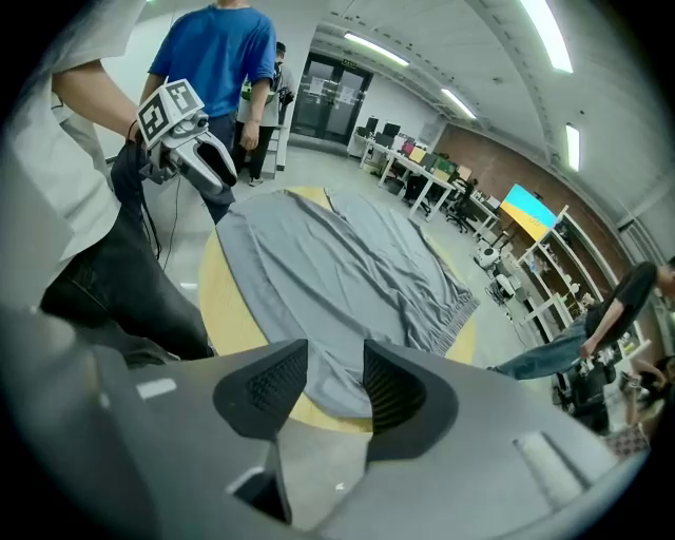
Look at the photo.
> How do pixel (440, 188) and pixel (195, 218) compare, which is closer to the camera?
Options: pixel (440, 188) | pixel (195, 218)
pixel (195, 218)
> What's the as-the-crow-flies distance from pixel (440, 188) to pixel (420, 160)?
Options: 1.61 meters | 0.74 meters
0.74 meters
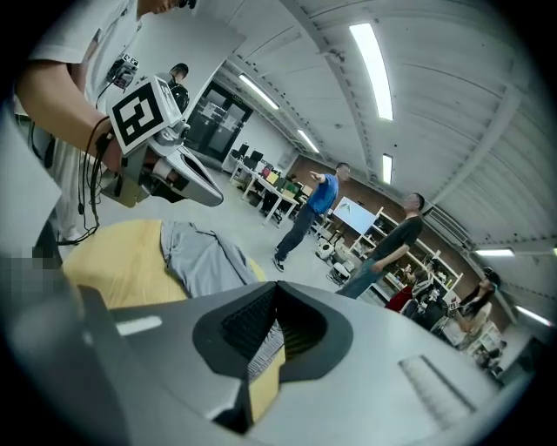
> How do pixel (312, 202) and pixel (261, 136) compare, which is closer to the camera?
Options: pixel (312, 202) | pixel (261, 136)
pixel (312, 202)
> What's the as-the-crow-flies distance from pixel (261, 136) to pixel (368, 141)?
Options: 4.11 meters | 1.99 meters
4.11 meters
